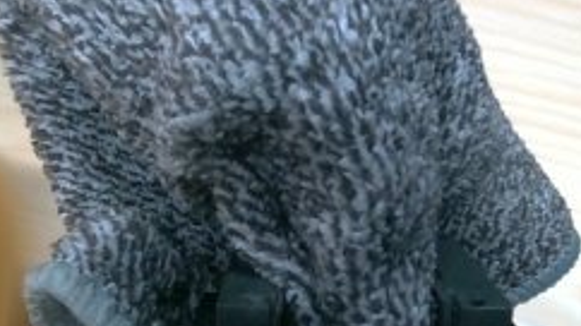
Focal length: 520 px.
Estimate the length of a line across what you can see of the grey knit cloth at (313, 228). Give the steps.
Physical size ~ 11.1 cm
Endpoints: (68, 228), (572, 228)
Size in the image = 572 - 68 = 504 px
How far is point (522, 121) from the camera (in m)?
0.237
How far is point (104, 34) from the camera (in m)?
0.082
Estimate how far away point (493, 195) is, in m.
0.107
